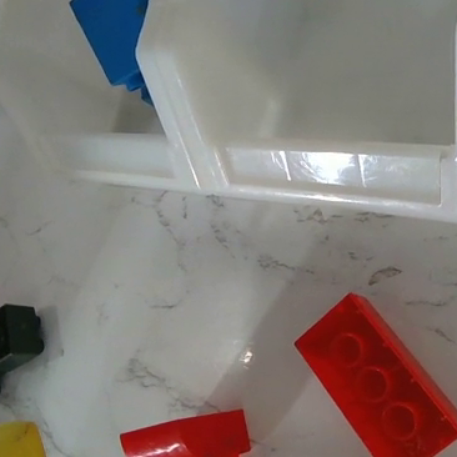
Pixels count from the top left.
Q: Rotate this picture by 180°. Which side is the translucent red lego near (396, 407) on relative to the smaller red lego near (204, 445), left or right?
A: Left
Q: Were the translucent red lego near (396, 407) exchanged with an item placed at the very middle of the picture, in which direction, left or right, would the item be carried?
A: Right
